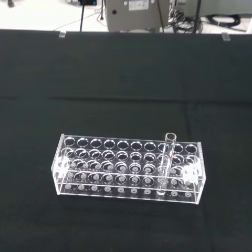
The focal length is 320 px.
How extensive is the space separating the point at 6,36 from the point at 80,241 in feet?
2.32

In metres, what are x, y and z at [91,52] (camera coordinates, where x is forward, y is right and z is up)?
(0.917, -0.100, 0.210)

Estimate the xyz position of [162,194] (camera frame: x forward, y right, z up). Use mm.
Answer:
(567, 65, -122)

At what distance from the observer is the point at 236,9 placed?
234.7cm

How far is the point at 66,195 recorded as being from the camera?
0.57 meters

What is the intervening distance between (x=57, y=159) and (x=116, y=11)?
1.49 metres

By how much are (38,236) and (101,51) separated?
574 mm

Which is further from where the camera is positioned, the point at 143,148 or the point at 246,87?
the point at 246,87

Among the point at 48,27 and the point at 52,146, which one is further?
the point at 48,27

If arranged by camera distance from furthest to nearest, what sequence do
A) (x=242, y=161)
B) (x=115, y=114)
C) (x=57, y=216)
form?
1. (x=115, y=114)
2. (x=242, y=161)
3. (x=57, y=216)

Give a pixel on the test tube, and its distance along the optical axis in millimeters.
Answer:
[166,157], 517 millimeters

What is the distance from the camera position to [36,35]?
976 millimetres

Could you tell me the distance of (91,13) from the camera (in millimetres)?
2562

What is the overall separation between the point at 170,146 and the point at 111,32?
619mm

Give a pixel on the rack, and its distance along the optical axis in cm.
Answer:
(128, 170), 55.4 cm

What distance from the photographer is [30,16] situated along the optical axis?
8.294 ft

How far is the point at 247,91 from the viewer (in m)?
0.80

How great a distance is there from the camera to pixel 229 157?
2.113 ft

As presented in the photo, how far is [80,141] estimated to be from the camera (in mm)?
575
